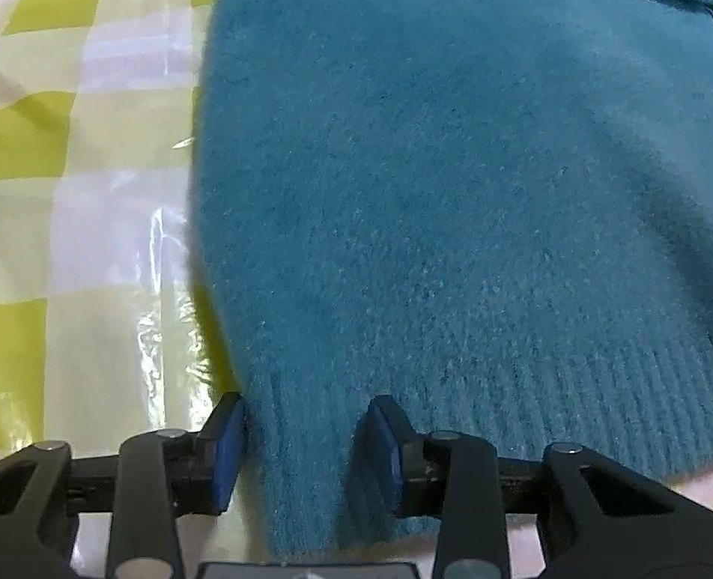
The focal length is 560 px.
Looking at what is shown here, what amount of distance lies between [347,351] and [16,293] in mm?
123

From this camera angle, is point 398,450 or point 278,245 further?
point 278,245

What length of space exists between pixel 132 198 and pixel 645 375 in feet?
0.68

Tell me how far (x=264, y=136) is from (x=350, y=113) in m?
0.04

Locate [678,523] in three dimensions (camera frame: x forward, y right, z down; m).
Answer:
(0.067, 0.048, 0.034)

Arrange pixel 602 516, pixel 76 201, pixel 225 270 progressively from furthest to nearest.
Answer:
1. pixel 76 201
2. pixel 225 270
3. pixel 602 516

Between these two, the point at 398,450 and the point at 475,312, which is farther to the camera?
the point at 475,312

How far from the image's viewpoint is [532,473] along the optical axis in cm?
9.8

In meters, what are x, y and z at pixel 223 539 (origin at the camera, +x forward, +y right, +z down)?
(0.146, -0.037, 0.072)

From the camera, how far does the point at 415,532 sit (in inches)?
5.77

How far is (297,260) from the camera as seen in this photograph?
181 mm

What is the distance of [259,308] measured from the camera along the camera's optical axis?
0.545 feet

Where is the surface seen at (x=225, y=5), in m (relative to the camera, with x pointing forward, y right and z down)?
(0.248, -0.063, -0.142)

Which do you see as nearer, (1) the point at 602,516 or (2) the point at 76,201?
(1) the point at 602,516

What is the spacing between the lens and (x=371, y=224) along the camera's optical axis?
19.7 cm

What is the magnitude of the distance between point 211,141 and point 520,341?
0.13 m

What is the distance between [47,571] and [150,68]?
241mm

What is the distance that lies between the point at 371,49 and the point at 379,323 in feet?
0.47

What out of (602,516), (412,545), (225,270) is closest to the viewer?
(602,516)

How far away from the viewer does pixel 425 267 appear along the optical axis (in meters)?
0.19

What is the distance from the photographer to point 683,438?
6.96 inches

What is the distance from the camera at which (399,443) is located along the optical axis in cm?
11.2

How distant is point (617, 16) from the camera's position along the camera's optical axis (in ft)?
1.03
